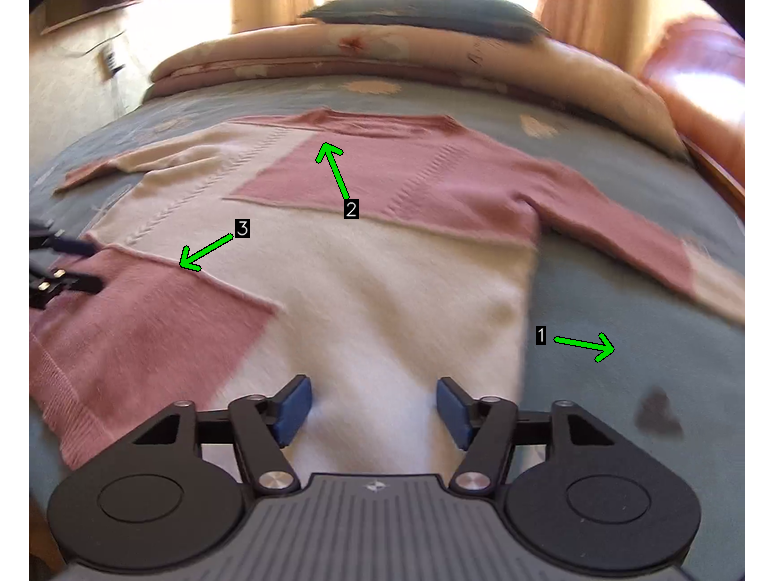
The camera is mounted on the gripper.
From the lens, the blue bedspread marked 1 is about 17 centimetres away.
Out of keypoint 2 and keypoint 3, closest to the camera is keypoint 3.
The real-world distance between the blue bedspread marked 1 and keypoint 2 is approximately 37 centimetres.
